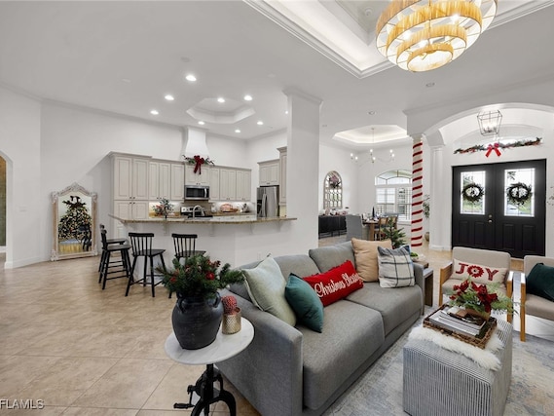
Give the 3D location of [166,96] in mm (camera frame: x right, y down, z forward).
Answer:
(-2226, -2264, 5305)

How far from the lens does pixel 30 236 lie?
546cm

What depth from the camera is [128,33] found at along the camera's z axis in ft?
10.9

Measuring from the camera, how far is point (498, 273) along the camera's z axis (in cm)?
277

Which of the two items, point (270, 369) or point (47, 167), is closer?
point (270, 369)

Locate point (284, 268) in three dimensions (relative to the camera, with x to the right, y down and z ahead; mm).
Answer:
(75, 533, 2249)

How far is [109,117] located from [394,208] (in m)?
9.49

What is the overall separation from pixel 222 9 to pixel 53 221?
571 cm

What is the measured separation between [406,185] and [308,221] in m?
6.17

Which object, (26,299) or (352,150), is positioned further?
(352,150)

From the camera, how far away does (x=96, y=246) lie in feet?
20.5

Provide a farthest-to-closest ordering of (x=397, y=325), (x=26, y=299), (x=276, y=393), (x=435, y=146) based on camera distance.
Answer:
(x=435, y=146) > (x=26, y=299) > (x=397, y=325) > (x=276, y=393)

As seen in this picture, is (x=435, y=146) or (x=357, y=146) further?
(x=357, y=146)

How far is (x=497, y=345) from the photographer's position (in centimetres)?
157

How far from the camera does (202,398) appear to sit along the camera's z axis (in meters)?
1.47

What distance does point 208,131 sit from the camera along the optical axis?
775 cm

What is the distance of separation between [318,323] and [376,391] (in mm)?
664

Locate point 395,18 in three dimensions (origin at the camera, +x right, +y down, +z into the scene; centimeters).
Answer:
(106, -168, 222)

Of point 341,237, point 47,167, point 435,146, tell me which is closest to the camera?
point 47,167

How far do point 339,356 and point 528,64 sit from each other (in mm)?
4929

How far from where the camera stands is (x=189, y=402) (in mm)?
1694

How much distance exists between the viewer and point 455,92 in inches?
177

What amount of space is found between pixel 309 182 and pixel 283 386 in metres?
3.86
